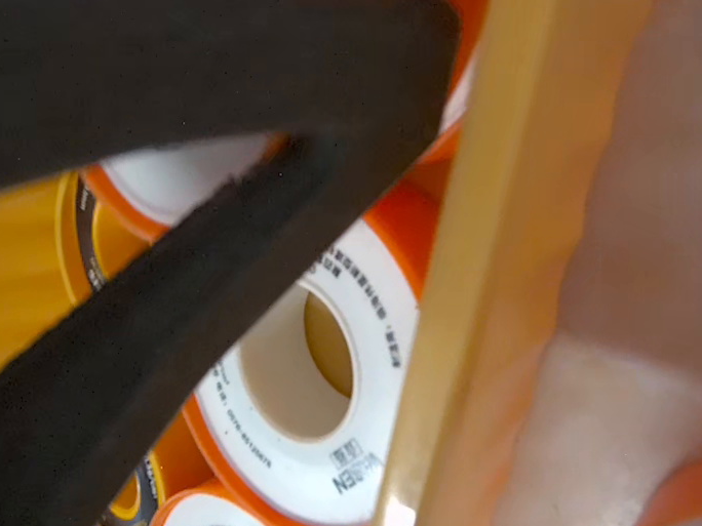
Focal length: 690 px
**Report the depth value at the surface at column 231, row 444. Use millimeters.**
155

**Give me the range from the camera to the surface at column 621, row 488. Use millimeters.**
127

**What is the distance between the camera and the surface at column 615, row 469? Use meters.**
0.128

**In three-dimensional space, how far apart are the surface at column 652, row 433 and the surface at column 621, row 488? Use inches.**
0.5

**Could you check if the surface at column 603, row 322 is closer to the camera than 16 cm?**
yes

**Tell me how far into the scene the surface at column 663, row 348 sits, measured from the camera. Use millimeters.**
119

